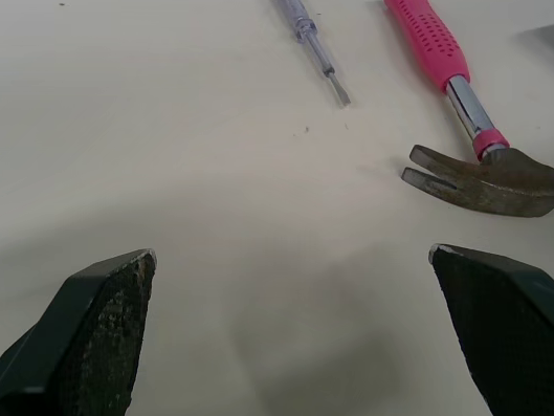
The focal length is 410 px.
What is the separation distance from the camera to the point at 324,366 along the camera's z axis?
11.3 centimetres

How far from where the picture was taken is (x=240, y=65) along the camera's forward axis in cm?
19.5

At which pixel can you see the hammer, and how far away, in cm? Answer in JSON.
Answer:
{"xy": [468, 124], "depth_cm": 17.5}

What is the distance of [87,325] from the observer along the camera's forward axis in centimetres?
6.2

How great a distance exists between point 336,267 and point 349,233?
0.051 feet

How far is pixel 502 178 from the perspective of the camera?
15.1 cm

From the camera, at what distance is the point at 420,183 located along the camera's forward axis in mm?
156

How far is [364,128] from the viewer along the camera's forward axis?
0.177m

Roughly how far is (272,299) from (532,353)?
7.0 cm

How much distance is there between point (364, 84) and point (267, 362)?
5.37 inches

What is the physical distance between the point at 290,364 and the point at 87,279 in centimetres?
6.4

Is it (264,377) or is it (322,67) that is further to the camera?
(322,67)

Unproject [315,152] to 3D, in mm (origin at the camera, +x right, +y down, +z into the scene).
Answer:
(15, -22, 164)

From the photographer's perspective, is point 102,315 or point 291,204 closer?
point 102,315

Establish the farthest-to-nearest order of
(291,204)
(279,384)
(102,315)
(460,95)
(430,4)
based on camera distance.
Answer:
(430,4)
(460,95)
(291,204)
(279,384)
(102,315)

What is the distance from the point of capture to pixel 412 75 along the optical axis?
0.202m

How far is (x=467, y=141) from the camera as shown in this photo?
0.177 metres

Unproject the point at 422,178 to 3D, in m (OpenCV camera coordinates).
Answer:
(0.053, -0.011, 0.154)
